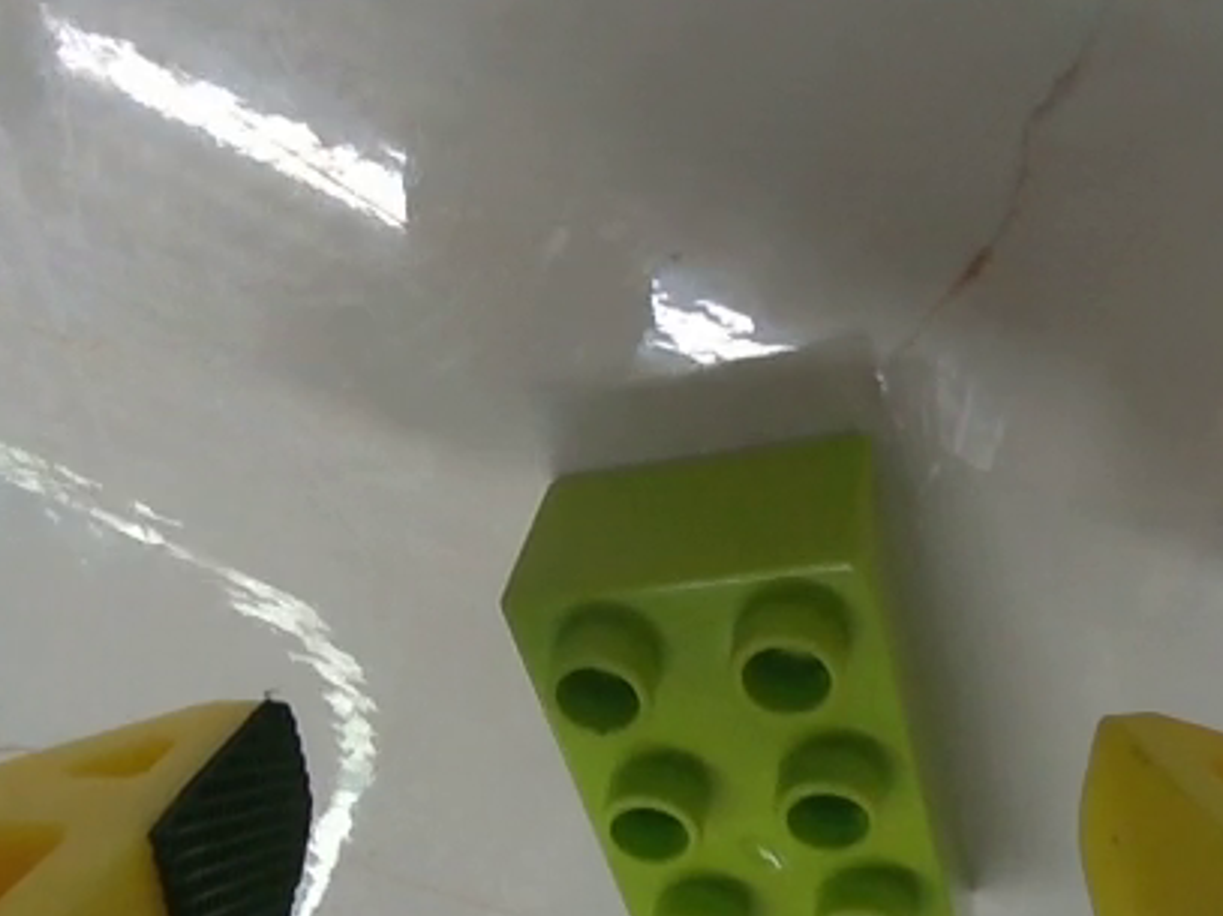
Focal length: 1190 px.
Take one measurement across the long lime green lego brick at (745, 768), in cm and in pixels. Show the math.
True size: about 3.1 cm
Edges: (583, 799), (914, 736)
Size in pixels = sqrt((914 - 583)^2 + (799 - 736)^2) = 337 px
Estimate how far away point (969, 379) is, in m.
0.106
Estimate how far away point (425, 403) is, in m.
0.116
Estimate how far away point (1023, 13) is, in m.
0.091
